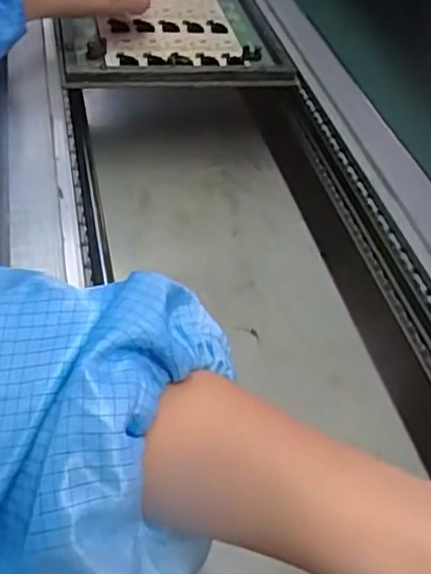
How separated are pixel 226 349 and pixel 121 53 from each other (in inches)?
14.27

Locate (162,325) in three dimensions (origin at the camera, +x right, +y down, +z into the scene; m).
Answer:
(-0.019, 0.014, 0.223)

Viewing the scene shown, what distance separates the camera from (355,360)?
1.515 feet

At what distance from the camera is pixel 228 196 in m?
0.59

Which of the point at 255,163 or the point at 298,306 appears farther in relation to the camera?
the point at 255,163

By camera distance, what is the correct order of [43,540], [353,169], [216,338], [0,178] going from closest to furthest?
1. [43,540]
2. [216,338]
3. [0,178]
4. [353,169]

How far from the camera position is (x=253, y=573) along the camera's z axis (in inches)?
14.26

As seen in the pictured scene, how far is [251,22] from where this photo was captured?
0.61m

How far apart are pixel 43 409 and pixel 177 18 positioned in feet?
1.59

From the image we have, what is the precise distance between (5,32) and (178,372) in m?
0.32

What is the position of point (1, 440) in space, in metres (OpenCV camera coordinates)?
(-0.074, 0.053, 0.221)

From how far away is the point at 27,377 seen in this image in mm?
226

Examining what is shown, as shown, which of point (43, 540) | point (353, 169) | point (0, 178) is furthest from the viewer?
point (353, 169)

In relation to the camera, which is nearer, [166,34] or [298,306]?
[298,306]

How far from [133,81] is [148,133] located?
17.0 centimetres

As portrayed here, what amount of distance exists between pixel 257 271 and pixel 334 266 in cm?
6.9

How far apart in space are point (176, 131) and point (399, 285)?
13.80 inches

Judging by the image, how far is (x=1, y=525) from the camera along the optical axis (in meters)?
0.23

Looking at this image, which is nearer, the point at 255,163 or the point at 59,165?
the point at 59,165

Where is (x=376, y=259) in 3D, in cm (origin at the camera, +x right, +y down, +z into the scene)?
(11.7, -2.0, 44.1)

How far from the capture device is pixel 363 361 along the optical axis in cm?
46.1

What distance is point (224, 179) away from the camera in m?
0.60

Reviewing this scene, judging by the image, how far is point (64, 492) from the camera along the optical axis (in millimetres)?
198
